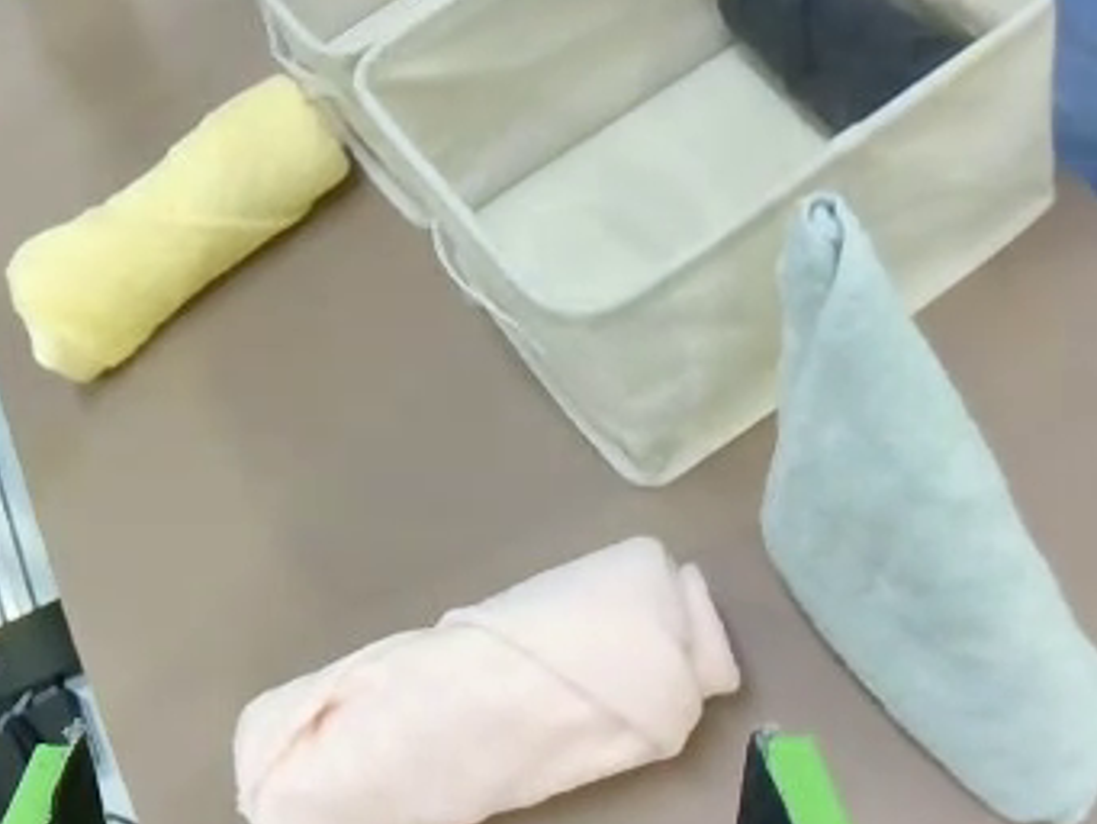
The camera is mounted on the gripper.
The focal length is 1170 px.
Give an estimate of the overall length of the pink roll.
21.2cm
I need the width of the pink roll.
8.3cm
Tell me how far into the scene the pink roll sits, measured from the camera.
44.3cm
